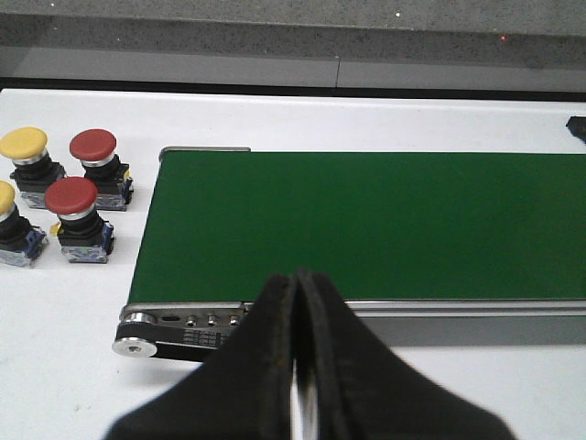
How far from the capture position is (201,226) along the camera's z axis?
346 mm

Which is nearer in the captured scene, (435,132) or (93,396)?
(93,396)

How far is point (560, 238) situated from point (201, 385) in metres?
0.36

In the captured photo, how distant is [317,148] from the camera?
513mm

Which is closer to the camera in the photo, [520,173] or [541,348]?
[541,348]

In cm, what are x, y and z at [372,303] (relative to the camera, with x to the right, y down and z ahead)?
(5.4, 7.0, 31.1)

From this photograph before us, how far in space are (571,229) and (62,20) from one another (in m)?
0.54

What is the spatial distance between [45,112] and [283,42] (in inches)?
11.33

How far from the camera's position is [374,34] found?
0.51 meters

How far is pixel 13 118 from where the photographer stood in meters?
0.52

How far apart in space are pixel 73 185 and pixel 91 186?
13mm

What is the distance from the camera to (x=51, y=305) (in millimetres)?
369

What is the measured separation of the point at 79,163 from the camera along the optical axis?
1.567 feet

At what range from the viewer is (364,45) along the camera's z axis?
0.52m

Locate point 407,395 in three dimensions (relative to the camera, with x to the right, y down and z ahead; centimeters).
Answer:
(1.5, 2.6, 6.0)

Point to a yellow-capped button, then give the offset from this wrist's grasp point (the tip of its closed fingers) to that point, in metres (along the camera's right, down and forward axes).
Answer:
[25,153], offset (-0.224, -0.073, 0.265)

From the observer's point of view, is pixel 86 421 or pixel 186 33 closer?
pixel 86 421

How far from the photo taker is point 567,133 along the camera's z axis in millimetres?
551
